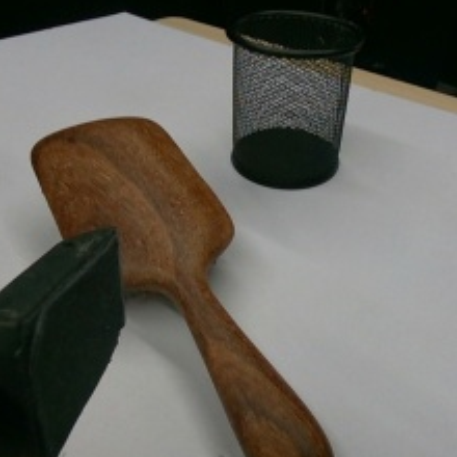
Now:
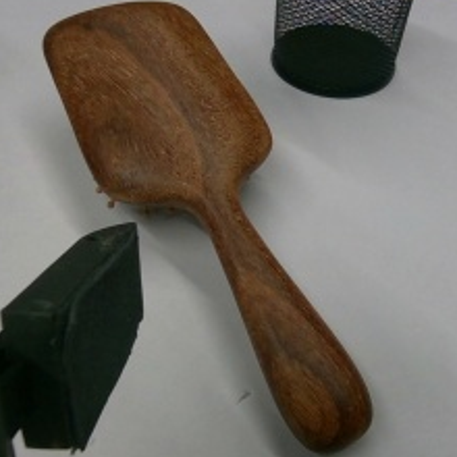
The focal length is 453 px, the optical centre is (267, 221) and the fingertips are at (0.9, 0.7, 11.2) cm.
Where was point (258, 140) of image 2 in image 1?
[222, 228]
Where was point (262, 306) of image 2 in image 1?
[231, 371]
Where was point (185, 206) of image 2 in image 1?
[160, 289]
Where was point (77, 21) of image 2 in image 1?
[62, 136]
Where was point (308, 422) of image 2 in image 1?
out of view
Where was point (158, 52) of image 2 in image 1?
[133, 159]
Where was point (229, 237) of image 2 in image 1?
[199, 314]
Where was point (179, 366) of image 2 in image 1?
[157, 437]
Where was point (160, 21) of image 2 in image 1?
[134, 133]
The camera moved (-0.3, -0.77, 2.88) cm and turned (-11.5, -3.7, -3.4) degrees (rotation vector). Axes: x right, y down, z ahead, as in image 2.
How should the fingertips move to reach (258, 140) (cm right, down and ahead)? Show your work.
Same point in image 1: (222, 228)
Lens distortion: small
With the camera's turn undone = (222, 228) rotated by (11.5, 3.7, 3.4) degrees = (253, 134)
Parallax in y = 134 - 140 = -6 px, too small to triangulate
Depth by eye ≈ 20.0 cm
Right of the camera = (x - centre x) * depth / focal length = (258 - 267) * 20.0 / 453 = -0.4 cm
Down from the camera = (y - centre y) * depth / focal length = (140 - 221) * 20.0 / 453 = -3.6 cm
Offset = (right, down, depth) - fingertips = (-0.4, -3.6, 20.0) - (0.9, 0.7, 11.2) = (-1.3, -4.3, 8.8) cm
Would the fingertips close on that exact spot? no
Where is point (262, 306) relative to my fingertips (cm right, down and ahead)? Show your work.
Same point in image 1: (231, 371)
Lens distortion: small
With the camera's turn undone = (231, 371) rotated by (11.5, 3.7, 3.4) degrees = (256, 273)
Parallax in y = 273 - 306 = -33 px
Pixels from centre = 273 - 221 = 52 px
Depth = (focal length * move down - pixels from centre * move ahead) / parallax = (453 * (-0.77) - 52 * 2.88) / (-33) = (-348.81 - 149.76) / (-33) = -498.57 / (-33) = 15.1 cm
Right of the camera = (x - centre x) * depth / focal length = (262 - 267) * 15.1 / 453 = -0.2 cm
Down from the camera = (y - centre y) * depth / focal length = (306 - 221) * 15.1 / 453 = 2.8 cm
Offset = (right, down, depth) - fingertips = (-0.2, 2.8, 15.1) - (0.9, 0.7, 11.2) = (-1.1, 2.1, 3.9) cm
Would the fingertips close on that exact spot? no
